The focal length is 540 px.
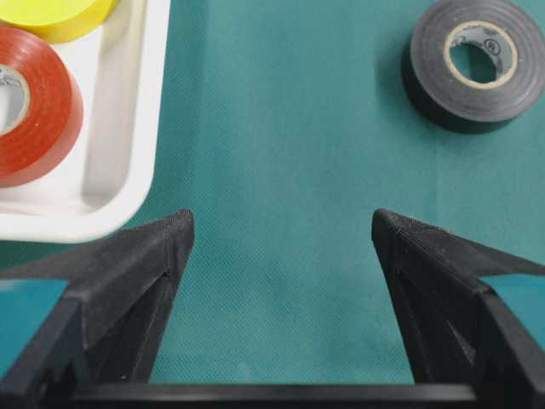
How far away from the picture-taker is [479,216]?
0.879ft

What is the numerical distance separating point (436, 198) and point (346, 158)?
4.9 centimetres

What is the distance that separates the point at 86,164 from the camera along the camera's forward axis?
0.867 feet

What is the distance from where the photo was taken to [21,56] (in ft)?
0.837

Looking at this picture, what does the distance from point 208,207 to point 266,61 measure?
0.273 feet

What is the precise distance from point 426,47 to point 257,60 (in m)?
0.085

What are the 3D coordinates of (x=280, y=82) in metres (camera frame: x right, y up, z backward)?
(0.009, 0.061, -0.280)

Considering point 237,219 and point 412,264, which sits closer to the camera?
point 412,264

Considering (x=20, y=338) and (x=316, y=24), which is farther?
(x=316, y=24)

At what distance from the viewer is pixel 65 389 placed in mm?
85

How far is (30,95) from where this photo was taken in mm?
252

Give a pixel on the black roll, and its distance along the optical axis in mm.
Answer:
(476,61), 286 mm

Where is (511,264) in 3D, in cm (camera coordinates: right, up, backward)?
(5.0, -1.3, -10.9)

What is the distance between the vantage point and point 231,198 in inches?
10.40

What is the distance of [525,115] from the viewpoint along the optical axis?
28.2 cm

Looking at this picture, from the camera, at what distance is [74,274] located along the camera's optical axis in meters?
0.102

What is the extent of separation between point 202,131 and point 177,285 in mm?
129

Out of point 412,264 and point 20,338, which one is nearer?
point 20,338
